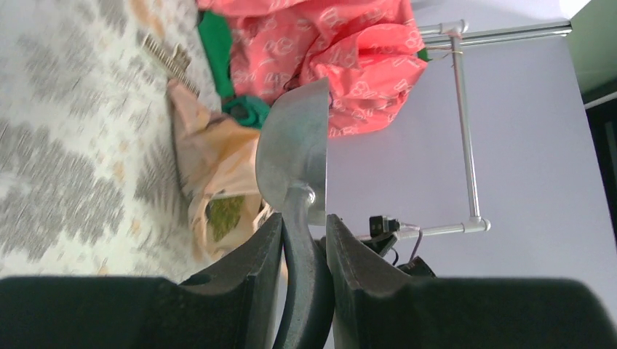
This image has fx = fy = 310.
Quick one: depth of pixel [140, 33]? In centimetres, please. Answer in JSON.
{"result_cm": 35.6}
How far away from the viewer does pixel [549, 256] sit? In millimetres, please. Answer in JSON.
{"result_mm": 812}
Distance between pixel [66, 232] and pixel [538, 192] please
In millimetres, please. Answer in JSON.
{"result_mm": 991}
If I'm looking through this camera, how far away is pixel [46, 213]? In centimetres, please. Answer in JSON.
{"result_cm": 21.4}
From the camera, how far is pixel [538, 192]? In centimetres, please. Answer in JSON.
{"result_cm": 82.8}
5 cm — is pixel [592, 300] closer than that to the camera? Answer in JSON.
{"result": true}
